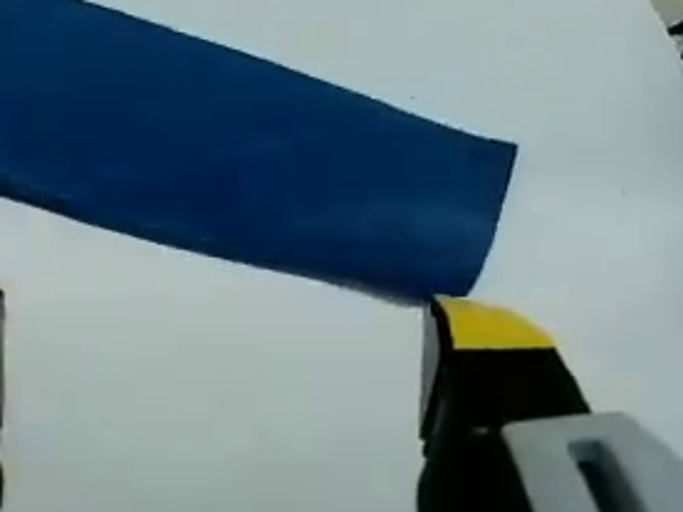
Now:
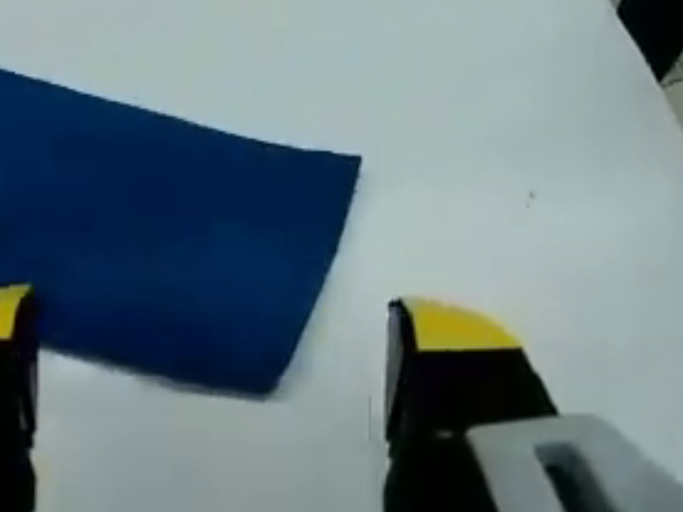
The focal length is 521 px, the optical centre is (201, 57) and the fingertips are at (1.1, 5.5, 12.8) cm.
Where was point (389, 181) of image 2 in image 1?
[527, 169]
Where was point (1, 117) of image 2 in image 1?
[194, 79]
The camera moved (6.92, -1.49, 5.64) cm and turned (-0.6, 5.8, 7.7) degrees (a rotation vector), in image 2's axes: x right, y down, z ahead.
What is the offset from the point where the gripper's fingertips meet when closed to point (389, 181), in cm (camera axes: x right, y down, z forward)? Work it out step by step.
Match in image 1: (527, 169)
Lens distortion: too large to triangulate
Depth by eye ≈ 16.7 cm
Right of the camera ≈ 6.4 cm
Down from the camera ≈ 4.3 cm
From the fingertips = (right, down, depth) - fingertips = (6.4, 4.3, 16.7) - (1.1, 5.5, 12.8) = (5.3, -1.2, 3.9) cm
Is that point where the fingertips would close? no
